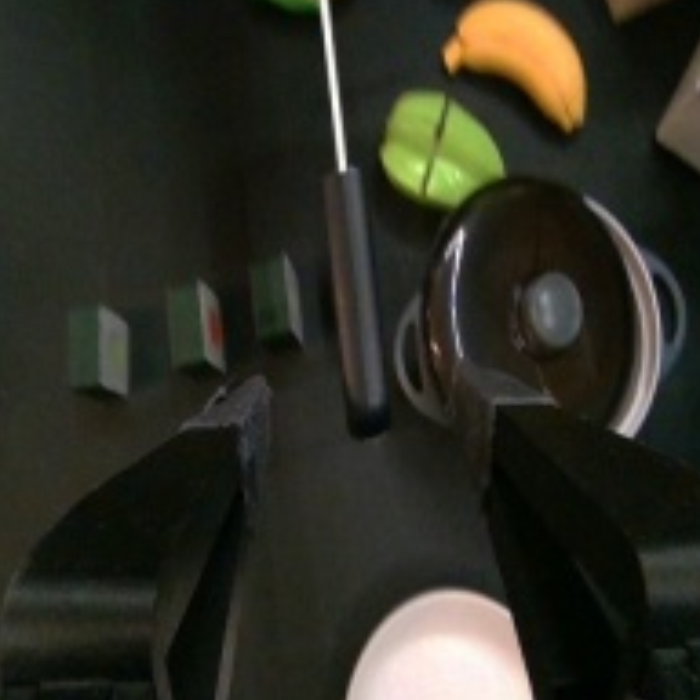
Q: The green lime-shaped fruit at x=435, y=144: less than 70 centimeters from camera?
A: yep
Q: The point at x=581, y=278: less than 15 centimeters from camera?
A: nope
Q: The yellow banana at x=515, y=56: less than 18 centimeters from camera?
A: nope
